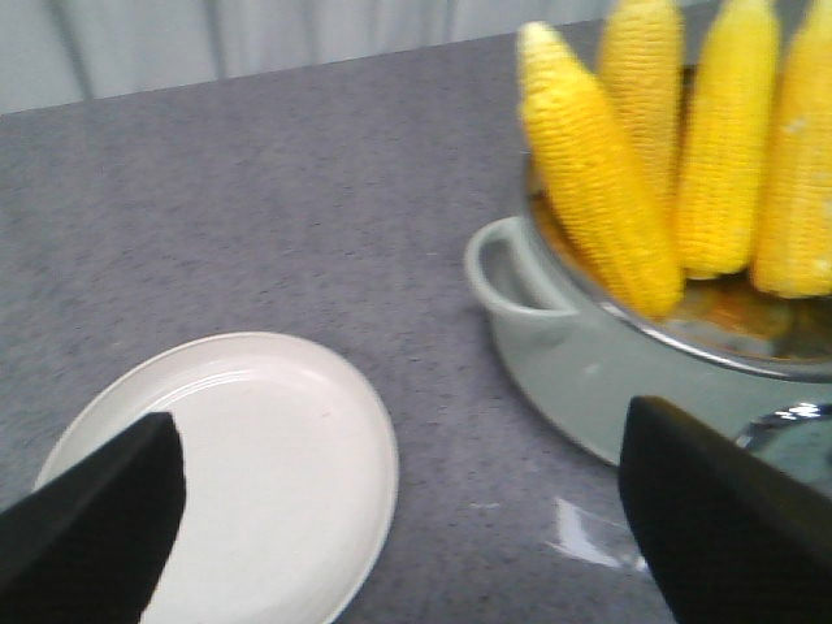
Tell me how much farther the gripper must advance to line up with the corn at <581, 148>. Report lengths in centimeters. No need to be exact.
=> 21 cm.
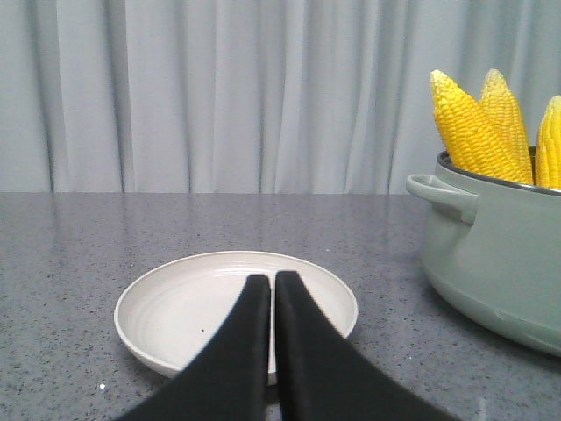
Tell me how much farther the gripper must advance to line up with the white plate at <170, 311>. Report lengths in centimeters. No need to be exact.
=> 21 cm.
